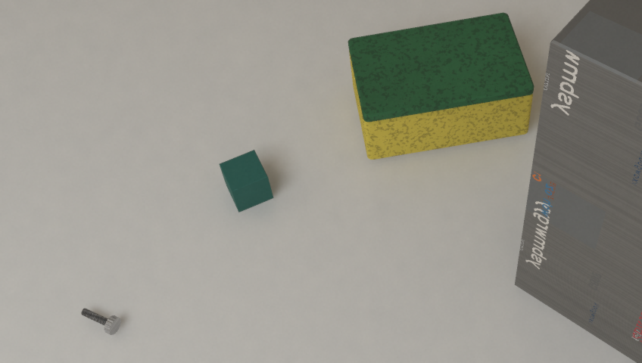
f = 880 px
Depth of the bolt at (108, 323) from the viewer in inches?
=> Close to 17.6 inches.
Distance of the sponge at (440, 85) from the lens in inches?
=> 18.7 inches.
Which lies at a shorter distance from the camera: point (413, 0) or point (159, 223)?
=> Going with point (159, 223).
Which has the larger distance to the camera, point (633, 356) or the block at (246, 181)?
=> The block at (246, 181) lies farther out.
Is point (609, 308) farther from the camera than point (294, 255)?
=> No.
Find out if point (574, 177) is farther than 20 inches from the camera
=> No.
what depth is point (425, 51) at
I need it in inches.
=> Roughly 19.3 inches from the viewpoint.
What is the true 3D distance from the sponge at (440, 85) to the block at (246, 181) in inches?
=> Just about 4.6 inches.
